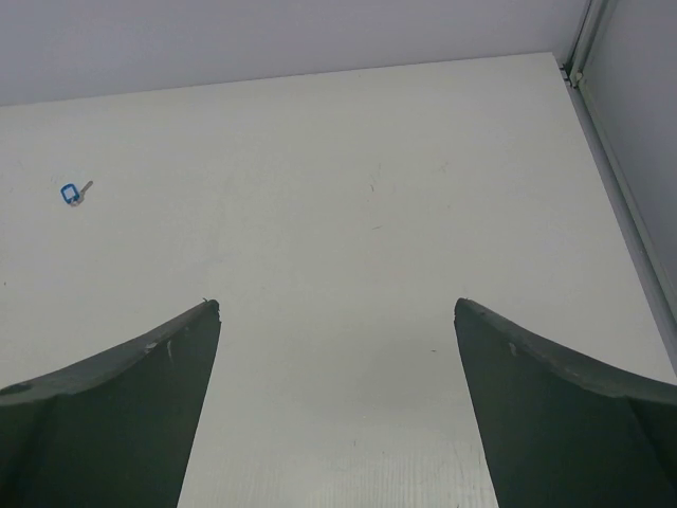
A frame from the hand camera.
Who's farther from the camera here, the spot at pixel (545, 236) or the spot at pixel (611, 131)? -> the spot at pixel (611, 131)
Calculate the distance from the spot at pixel (563, 128) to the spot at pixel (611, 131). (in centimeters) No need to be exact. -> around 9 centimetres
Estimate the true distance between the spot at pixel (147, 199) and the spot at pixel (545, 236). (in centimeters) No need to be exact. -> around 55 centimetres
In this image, is the spot at pixel (563, 128) over 100 centimetres away from the camera? -> nope
How big is the depth gap between the spot at pixel (147, 199) and the spot at pixel (499, 391)? (in centimeters) No need to be exact. -> around 51 centimetres
How far does the spot at pixel (437, 189) lie from the point of view of this shot? (in centimeters) No need to be exact. -> around 55 centimetres
What's the camera depth reading for the spot at pixel (63, 413)? (in centimeters) No need to be exact. -> around 7 centimetres
